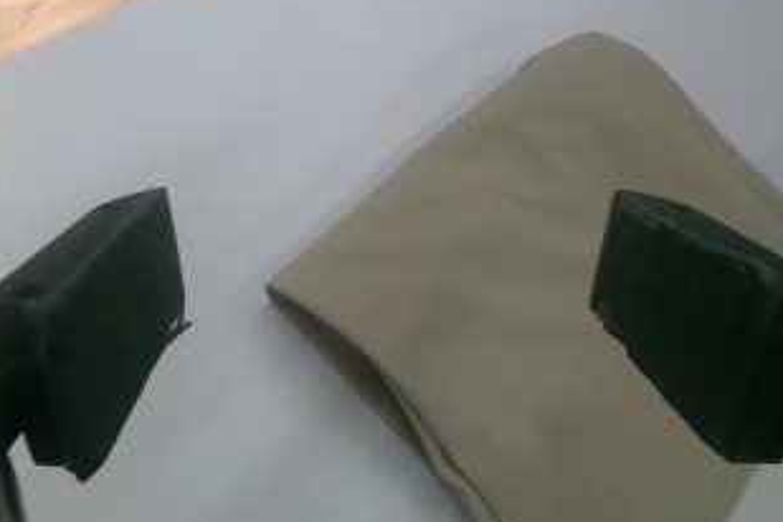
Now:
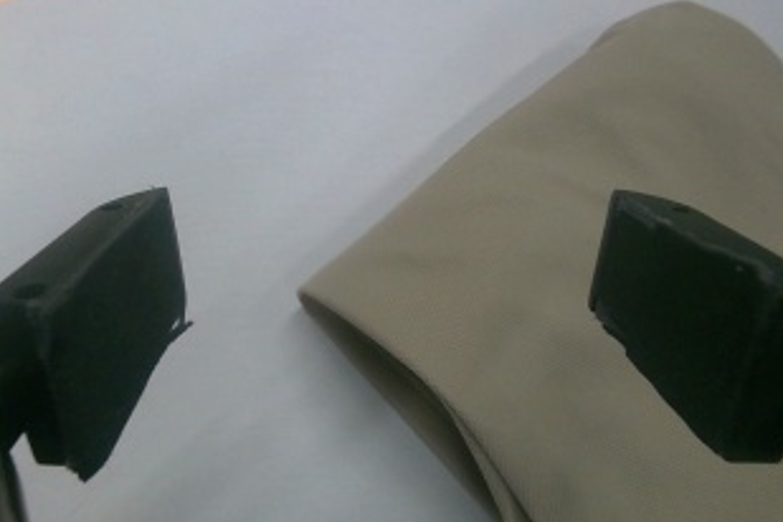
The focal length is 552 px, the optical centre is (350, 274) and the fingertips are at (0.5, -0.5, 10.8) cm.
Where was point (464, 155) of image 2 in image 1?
[407, 168]
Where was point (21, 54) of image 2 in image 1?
[32, 96]
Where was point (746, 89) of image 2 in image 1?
[645, 106]
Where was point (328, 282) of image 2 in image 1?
[292, 278]
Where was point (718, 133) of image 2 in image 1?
[622, 143]
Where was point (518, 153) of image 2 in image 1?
[452, 163]
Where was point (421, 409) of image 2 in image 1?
[383, 395]
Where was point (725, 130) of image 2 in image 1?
[629, 141]
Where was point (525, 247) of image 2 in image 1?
[458, 244]
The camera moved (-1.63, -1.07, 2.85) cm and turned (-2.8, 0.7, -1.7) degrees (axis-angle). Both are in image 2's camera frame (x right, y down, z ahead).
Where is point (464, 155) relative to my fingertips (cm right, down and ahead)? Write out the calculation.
Match in image 1: (407, 168)
Lens distortion: small
Without the rotation = (407, 168) rotated by (2.8, -0.7, 1.7) degrees = (404, 142)
Parallax in x = 404 - 464 = -60 px
Pixels from centre = 404 - 350 = 54 px
Depth = (focal length · move right - pixels from centre · move ahead) / parallax = (552 · (-1.63) - 54 · 2.85) / (-60) = (-899.76 - 153.9) / (-60) = -1053.66 / (-60) = 17.6 cm
Right of the camera = (x - centre x) · depth / focal length = (464 - 350) · 17.6 / 552 = 3.6 cm
Down from the camera = (y - centre y) · depth / focal length = (155 - 274) · 17.6 / 552 = -3.8 cm
Offset = (right, down, depth) - fingertips = (3.6, -3.8, 17.6) - (0.5, -0.5, 10.8) = (3.1, -3.3, 6.8) cm
If I closed now, would that point be between the fingertips? no
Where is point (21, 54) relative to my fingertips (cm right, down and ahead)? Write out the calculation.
Match in image 1: (32, 96)
Lens distortion: small
Without the rotation = (32, 96) rotated by (2.8, -0.7, 1.7) degrees = (23, 55)
Parallax in x = 23 - 21 = 2 px, too small to triangulate
Estimated depth ≈ 20.9 cm
Right of the camera ≈ -12.6 cm
Down from the camera ≈ -8.4 cm
Offset = (right, down, depth) - fingertips = (-12.6, -8.4, 20.9) - (0.5, -0.5, 10.8) = (-13.1, -7.9, 10.1) cm
If I closed now, would that point be between the fingertips? no
